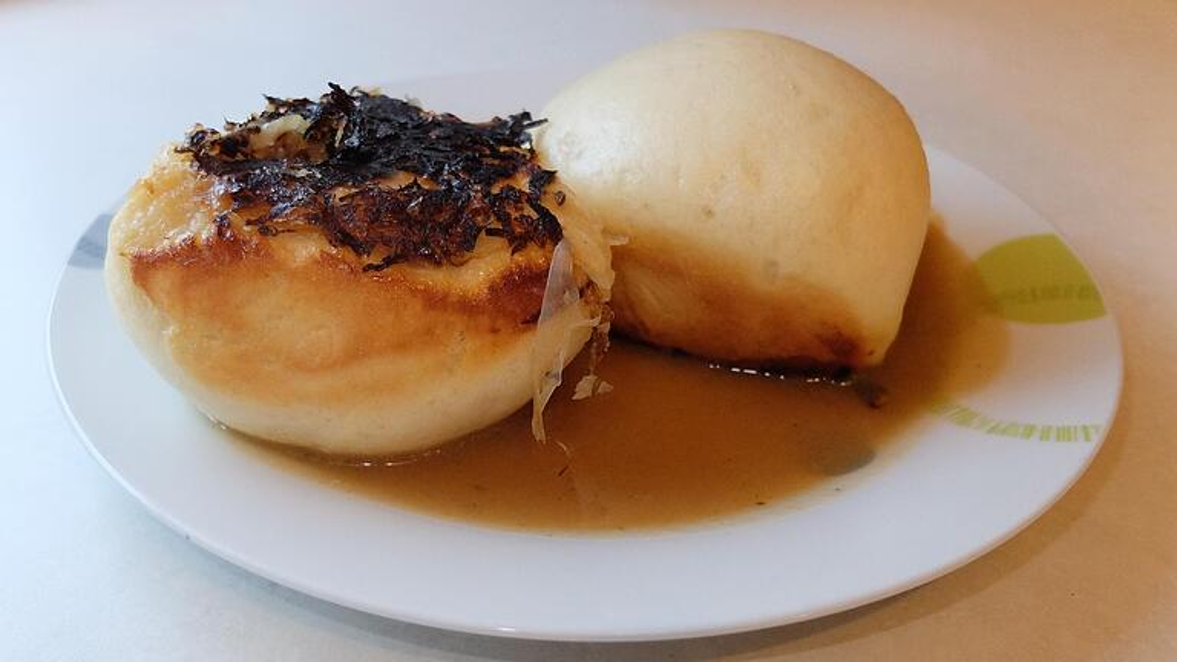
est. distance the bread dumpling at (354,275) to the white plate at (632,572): 9.0 cm.
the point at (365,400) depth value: 36.1 cm.
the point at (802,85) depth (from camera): 41.0 cm.
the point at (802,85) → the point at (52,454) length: 20.8 cm.
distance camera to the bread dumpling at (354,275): 35.6 cm.
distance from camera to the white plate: 33.3 cm.
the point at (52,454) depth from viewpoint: 39.6 cm.
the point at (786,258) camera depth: 39.6 cm.
